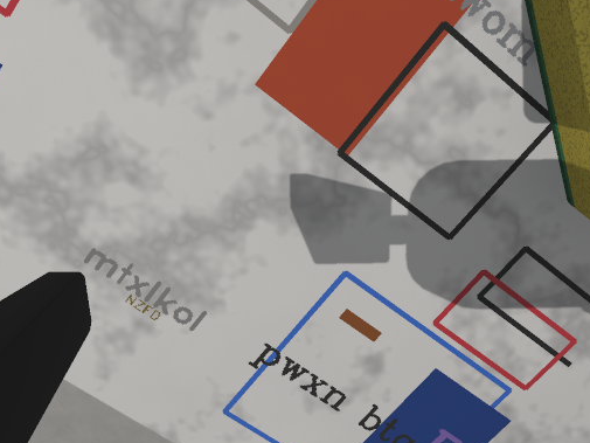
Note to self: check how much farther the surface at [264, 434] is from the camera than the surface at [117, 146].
roughly 4.4 cm
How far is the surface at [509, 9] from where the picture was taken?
roughly 22.5 cm
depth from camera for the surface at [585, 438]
roughly 28.6 cm
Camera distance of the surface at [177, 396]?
roughly 27.5 cm
